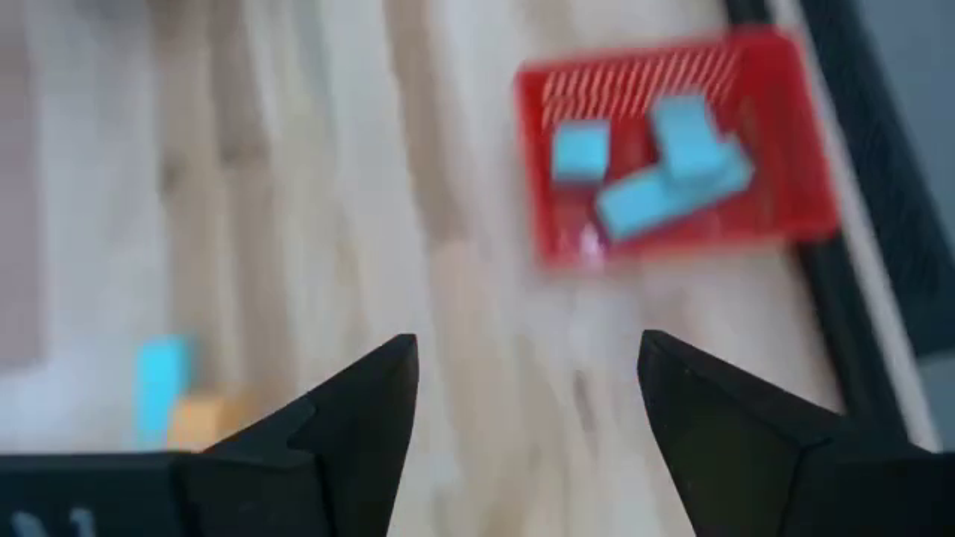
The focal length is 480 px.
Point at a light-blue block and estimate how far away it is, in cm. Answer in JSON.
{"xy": [582, 136], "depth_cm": 27.2}
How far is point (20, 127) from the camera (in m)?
0.345
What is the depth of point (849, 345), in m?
0.266
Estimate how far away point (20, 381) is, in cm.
31.7
